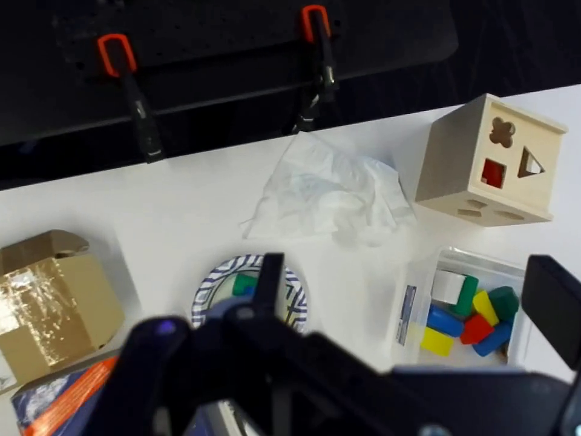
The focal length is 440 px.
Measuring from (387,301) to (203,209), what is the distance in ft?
1.027

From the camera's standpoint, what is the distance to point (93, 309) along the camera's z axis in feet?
1.758

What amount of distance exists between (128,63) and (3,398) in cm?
42.6

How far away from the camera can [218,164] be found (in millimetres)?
639

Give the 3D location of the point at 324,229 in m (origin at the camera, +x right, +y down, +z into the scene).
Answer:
(0.051, 0.017, 0.655)

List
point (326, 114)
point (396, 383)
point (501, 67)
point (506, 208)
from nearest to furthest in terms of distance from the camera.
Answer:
point (396, 383), point (506, 208), point (326, 114), point (501, 67)

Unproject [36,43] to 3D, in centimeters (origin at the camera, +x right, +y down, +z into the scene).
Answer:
(-25.3, -17.4, 46.3)

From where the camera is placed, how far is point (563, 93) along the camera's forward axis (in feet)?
2.599

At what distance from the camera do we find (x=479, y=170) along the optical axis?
1.873ft

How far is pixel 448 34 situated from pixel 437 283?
1.172 feet

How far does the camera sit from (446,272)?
0.668 metres

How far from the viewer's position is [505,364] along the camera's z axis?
0.722 metres

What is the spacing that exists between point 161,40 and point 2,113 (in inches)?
6.67

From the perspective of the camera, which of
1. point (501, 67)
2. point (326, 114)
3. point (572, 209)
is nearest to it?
point (572, 209)

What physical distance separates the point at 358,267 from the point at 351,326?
8.9cm

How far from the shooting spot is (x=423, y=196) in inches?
26.62

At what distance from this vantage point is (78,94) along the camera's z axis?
1.537 feet

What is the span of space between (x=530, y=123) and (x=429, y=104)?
109.2 cm

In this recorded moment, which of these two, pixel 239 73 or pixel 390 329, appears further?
pixel 390 329

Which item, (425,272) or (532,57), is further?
(532,57)

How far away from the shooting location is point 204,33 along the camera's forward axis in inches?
19.19

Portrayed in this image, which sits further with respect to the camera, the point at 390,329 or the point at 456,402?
the point at 390,329

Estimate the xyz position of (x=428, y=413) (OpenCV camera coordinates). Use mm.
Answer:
(23, 32, 72)
